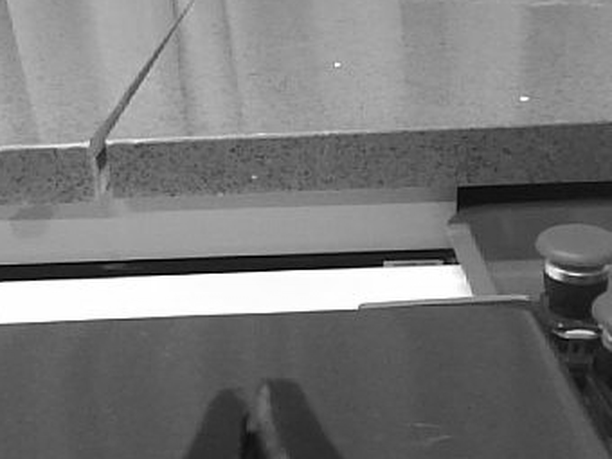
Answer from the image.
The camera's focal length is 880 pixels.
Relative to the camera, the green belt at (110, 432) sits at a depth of 31.7 cm.
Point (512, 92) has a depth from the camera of 59.1 cm.
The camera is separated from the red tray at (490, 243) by 57.1 cm.
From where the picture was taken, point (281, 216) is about 56.9 cm away.
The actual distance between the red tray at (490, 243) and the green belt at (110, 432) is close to 32.1 cm.
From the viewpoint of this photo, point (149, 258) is 58.5 cm away.
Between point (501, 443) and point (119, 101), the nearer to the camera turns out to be point (501, 443).
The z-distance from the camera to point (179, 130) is 54.9 cm.
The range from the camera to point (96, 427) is 32.0 cm.
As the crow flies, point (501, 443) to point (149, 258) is 32.9 cm.
